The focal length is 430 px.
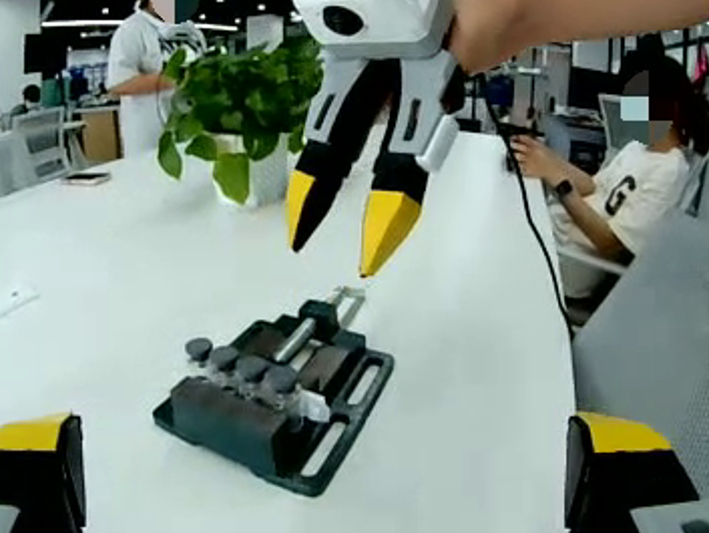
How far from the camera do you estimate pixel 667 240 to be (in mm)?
295

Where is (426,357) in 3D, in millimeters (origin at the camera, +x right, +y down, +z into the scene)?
(64, 79, 367)

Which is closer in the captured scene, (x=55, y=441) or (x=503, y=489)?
(x=55, y=441)

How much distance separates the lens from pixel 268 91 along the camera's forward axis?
2.116ft

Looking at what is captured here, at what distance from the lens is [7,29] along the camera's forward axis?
3.34m

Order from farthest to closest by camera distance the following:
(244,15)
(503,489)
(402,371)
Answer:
(244,15), (402,371), (503,489)

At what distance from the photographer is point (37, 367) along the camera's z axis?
11.94 inches

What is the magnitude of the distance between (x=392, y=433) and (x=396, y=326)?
140 mm

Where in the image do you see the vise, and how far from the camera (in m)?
(322, 453), 0.264 m

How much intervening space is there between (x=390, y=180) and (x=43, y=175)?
311.9 cm

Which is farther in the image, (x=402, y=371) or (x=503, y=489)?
(x=402, y=371)

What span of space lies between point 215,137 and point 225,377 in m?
0.51

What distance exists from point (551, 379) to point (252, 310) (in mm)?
295

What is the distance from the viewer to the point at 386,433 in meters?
0.29

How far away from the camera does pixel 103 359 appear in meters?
0.33

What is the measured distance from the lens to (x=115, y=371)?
0.32 metres

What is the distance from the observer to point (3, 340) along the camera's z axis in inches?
12.84

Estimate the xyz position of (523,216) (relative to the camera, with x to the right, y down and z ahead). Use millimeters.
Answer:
(311, -89, 738)
